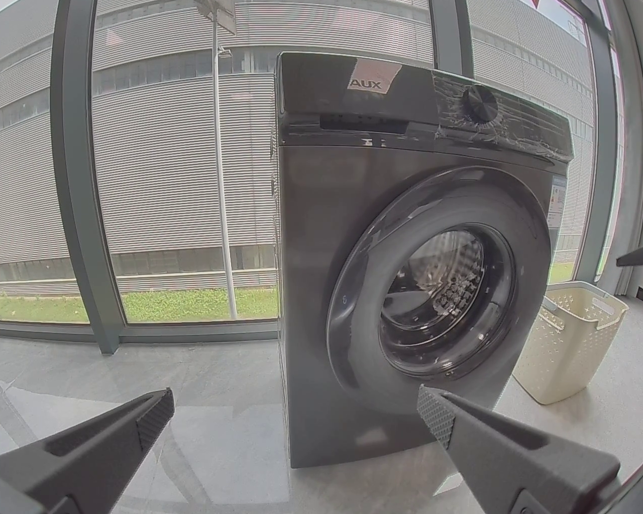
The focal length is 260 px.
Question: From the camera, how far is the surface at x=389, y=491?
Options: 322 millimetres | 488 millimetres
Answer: 488 millimetres

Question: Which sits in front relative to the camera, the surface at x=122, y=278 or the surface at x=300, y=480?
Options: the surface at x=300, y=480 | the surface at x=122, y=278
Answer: the surface at x=300, y=480

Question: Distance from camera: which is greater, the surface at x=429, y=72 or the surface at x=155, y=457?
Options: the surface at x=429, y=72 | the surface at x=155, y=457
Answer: the surface at x=155, y=457

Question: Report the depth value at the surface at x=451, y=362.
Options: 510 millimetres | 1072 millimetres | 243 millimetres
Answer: 510 millimetres

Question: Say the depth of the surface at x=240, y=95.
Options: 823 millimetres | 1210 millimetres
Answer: 823 millimetres

